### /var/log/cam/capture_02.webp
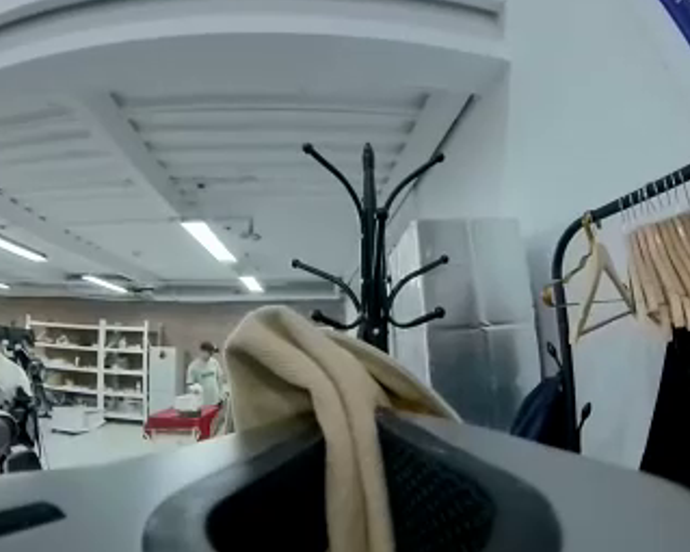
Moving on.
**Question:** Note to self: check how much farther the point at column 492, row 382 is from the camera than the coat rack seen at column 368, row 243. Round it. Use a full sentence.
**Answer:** The point at column 492, row 382 is more remote from the camera than the coat rack seen at column 368, row 243 by 0.21 metres.

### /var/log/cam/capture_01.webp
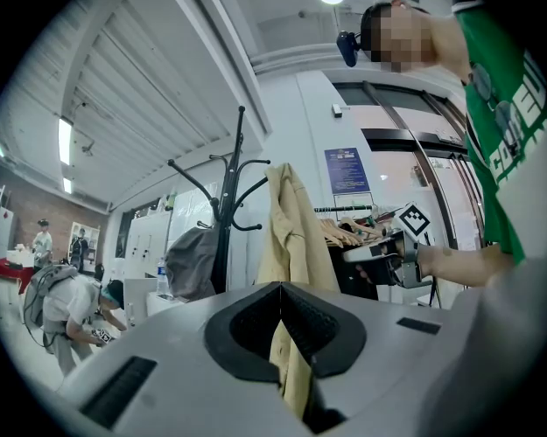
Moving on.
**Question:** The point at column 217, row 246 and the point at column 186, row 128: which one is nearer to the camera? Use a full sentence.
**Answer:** Comparing the point at column 217, row 246 with the point at column 186, row 128, the nearer to the camera is the point at column 217, row 246.

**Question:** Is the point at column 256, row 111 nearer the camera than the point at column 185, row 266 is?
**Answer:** No

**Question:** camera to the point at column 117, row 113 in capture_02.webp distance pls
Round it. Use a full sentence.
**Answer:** Looking through the camera, the point at column 117, row 113 in capture_02.webp is about 1.54 metres away.

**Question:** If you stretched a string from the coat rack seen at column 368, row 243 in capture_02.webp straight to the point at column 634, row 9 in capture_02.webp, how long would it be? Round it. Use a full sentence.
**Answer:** The direct distance between the coat rack seen at column 368, row 243 in capture_02.webp and the point at column 634, row 9 in capture_02.webp works out to 0.89 metres.

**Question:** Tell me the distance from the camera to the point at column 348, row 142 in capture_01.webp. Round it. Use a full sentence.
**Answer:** The range from the camera to the point at column 348, row 142 in capture_01.webp is 1.03 metres.

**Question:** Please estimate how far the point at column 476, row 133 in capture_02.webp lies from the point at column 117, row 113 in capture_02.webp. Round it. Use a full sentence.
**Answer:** Measured in 3D, the distance from the point at column 476, row 133 in capture_02.webp to the point at column 117, row 113 in capture_02.webp is 1.96 metres.

